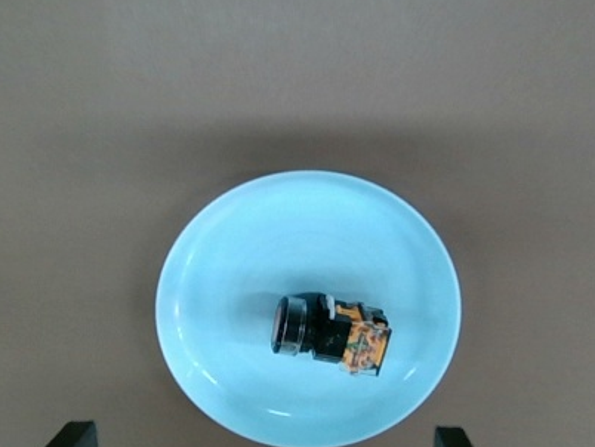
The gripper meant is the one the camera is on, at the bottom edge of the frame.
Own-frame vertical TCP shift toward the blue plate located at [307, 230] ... up
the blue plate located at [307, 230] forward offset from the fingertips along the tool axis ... 18.6 centimetres
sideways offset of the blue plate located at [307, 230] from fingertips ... 1.2 centimetres right
